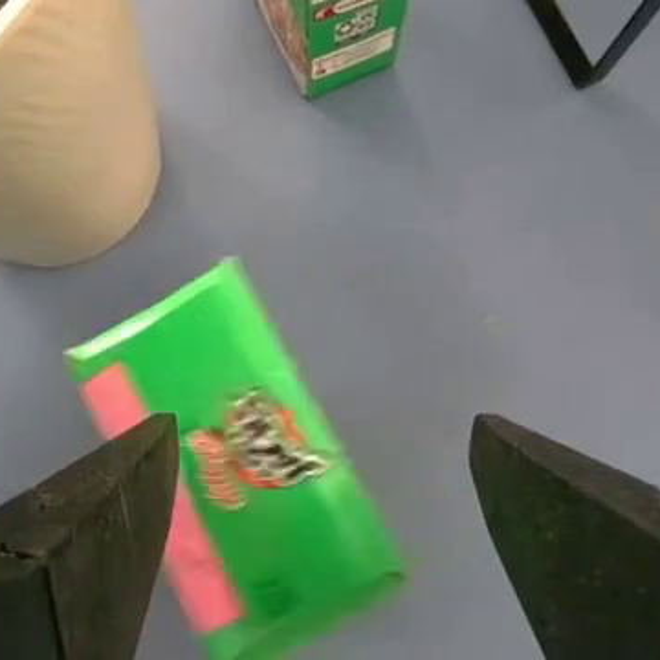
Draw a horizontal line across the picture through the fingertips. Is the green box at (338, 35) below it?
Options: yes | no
no
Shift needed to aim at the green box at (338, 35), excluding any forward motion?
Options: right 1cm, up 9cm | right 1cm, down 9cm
right 1cm, up 9cm
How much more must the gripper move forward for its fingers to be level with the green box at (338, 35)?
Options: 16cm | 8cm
16cm
